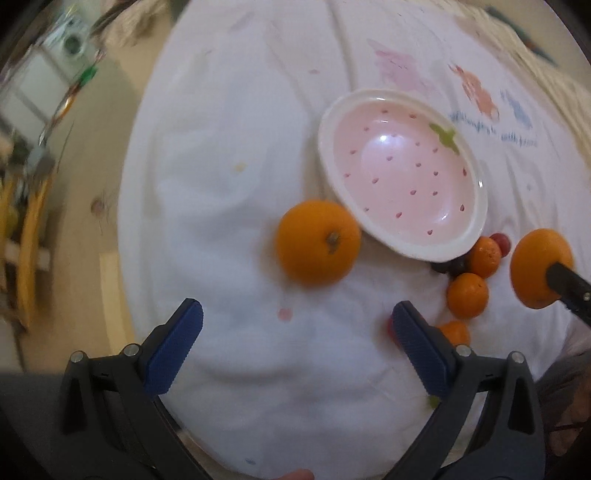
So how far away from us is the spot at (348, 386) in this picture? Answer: Its depth is about 14.0 cm.
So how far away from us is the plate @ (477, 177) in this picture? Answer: Its depth is about 19.5 cm.
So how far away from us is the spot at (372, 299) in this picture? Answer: Its depth is about 16.8 cm.
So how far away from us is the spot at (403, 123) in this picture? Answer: Its depth is about 22.1 cm.
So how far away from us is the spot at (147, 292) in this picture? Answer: Its depth is about 14.8 cm.
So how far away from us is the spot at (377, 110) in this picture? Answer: Its depth is about 21.7 cm.
